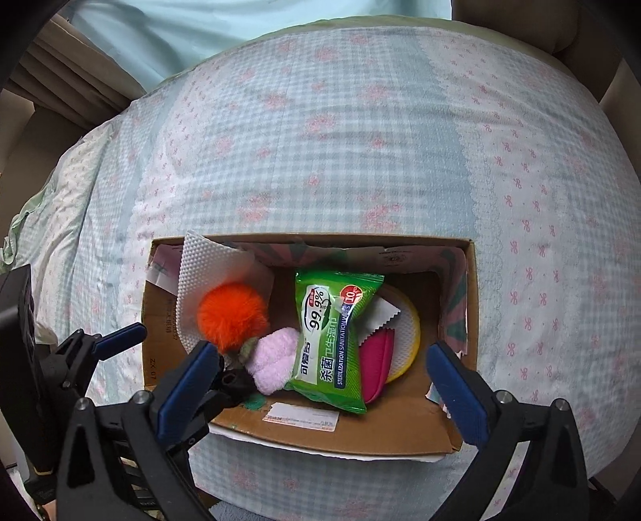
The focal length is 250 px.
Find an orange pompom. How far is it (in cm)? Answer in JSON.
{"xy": [232, 313], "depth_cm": 21.0}
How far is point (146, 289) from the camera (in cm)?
22.5
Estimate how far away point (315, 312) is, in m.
0.196
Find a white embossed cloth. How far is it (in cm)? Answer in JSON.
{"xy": [204, 261], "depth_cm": 20.7}
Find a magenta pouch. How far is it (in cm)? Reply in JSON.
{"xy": [374, 360], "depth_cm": 20.1}
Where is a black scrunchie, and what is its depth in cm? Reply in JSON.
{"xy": [236, 380], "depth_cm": 22.1}
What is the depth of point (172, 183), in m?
0.378
